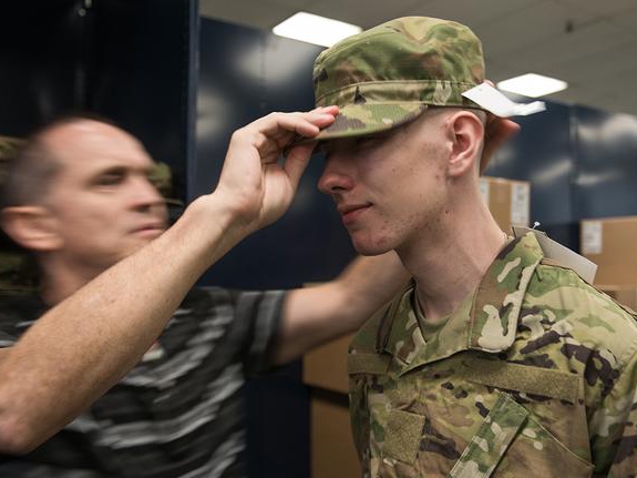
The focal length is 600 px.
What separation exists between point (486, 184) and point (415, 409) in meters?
1.72

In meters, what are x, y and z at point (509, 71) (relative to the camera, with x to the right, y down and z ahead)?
(2.22, -1.95, 6.78)

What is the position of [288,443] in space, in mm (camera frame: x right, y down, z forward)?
(-115, 818, 2427)

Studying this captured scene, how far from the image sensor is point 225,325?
1322 millimetres

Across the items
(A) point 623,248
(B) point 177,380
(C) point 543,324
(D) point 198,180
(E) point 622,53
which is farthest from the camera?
(E) point 622,53

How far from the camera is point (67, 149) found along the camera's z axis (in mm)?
1251

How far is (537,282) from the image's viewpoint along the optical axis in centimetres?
103

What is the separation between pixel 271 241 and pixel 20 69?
1.07 meters

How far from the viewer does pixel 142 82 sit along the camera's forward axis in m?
1.97

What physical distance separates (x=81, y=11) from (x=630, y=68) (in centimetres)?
619

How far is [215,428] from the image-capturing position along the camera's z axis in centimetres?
121

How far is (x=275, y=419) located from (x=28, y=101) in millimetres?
1484

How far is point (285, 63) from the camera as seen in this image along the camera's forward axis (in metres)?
2.48

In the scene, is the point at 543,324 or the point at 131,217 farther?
the point at 131,217

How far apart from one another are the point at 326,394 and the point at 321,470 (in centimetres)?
30

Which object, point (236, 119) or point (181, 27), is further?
point (236, 119)

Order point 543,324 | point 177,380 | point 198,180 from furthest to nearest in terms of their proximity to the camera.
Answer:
point 198,180 > point 177,380 > point 543,324

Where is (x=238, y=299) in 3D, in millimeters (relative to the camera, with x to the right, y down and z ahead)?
(-177, 138, 1386)

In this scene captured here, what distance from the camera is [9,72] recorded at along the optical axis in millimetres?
2251

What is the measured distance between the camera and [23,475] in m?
1.04

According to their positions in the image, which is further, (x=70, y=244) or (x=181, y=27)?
(x=181, y=27)

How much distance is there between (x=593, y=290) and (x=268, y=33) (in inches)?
72.1

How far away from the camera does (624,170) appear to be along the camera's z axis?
146 inches
